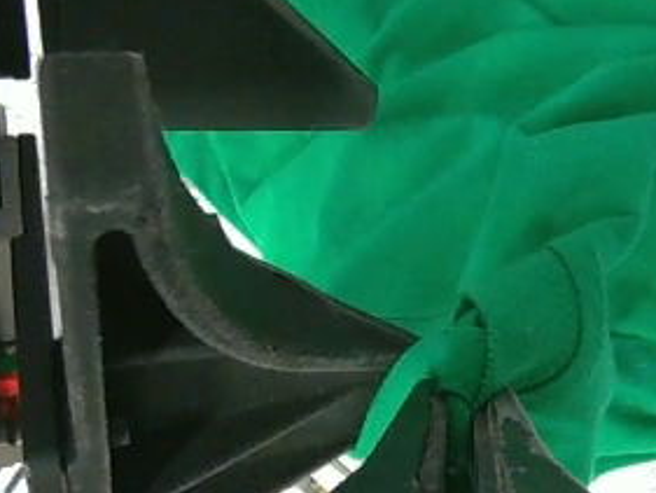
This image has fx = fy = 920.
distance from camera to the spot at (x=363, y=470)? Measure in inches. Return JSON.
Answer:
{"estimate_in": 4.0}
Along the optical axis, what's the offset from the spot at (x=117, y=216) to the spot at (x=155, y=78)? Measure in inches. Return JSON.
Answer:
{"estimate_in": 4.7}
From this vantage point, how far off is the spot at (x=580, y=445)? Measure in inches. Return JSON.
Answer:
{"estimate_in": 6.5}
